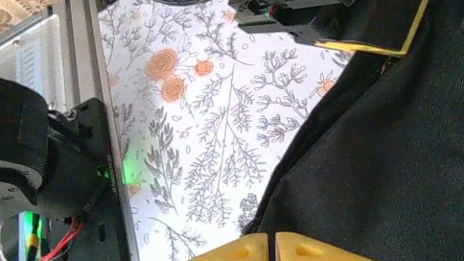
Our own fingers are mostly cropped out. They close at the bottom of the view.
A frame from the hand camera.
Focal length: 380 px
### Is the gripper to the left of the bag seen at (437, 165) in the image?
Yes.

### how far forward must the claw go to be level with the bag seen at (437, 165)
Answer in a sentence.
Counting only the direction the gripper points, the bag seen at (437, 165) is ahead of the jaw tips by 3 inches.

